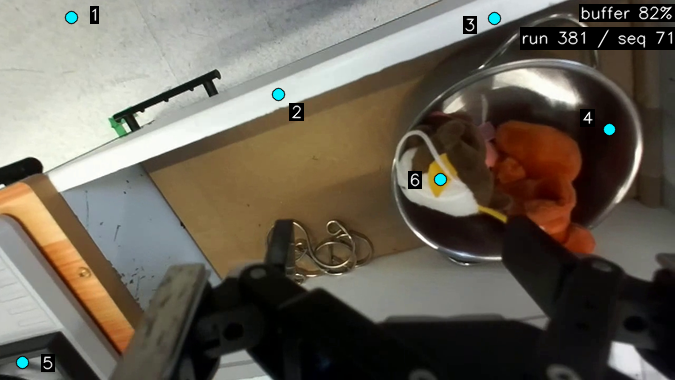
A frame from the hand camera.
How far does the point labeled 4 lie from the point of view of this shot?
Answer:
Looks like 19.4 cm.
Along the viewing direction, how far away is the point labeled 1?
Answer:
Approximately 73.2 cm.
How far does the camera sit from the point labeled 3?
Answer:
It's about 15.0 cm away.
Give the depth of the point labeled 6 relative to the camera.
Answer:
Estimated at 18.3 cm.
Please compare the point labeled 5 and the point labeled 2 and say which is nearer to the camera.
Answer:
Should be the point labeled 2.
